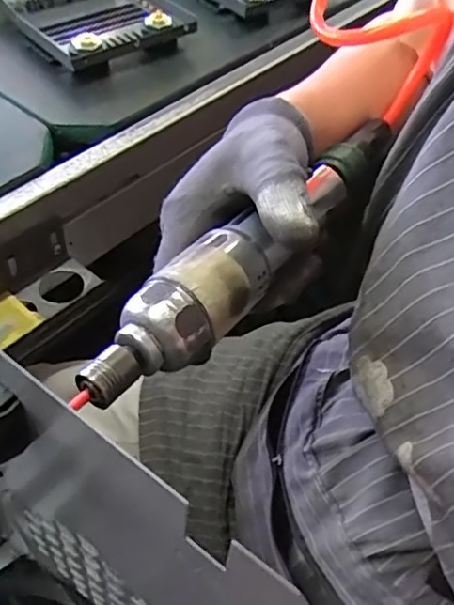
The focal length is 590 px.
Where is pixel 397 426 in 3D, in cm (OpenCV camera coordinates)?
(7.9, 5.9, 27.7)

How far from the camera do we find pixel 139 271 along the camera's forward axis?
0.637m

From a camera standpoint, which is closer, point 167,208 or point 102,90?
point 167,208

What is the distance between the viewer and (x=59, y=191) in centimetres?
49.3

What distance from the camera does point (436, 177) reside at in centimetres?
27.5

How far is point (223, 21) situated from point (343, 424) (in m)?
0.526

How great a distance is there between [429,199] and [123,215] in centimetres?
36.5

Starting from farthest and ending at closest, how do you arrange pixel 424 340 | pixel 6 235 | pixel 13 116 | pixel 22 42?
pixel 22 42, pixel 13 116, pixel 6 235, pixel 424 340

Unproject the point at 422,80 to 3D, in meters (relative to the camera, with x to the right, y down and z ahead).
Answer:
(0.125, -0.143, 0.393)

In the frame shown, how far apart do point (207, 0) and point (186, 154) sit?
23.2cm

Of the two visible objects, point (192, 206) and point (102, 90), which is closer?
point (192, 206)

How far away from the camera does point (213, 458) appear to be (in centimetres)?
49.4

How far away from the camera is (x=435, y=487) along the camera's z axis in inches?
9.77

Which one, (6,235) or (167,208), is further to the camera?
(6,235)

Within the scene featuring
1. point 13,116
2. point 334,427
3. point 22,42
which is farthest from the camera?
point 22,42

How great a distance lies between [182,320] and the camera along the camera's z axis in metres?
0.243

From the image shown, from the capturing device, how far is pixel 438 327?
25.5 centimetres

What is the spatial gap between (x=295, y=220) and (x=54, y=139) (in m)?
0.365

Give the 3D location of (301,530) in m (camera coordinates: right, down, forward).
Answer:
(0.046, 0.142, 0.361)

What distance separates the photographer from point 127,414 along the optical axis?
540 mm

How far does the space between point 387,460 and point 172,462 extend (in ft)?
0.725

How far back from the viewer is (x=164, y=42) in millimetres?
620

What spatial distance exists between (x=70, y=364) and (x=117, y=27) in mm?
363
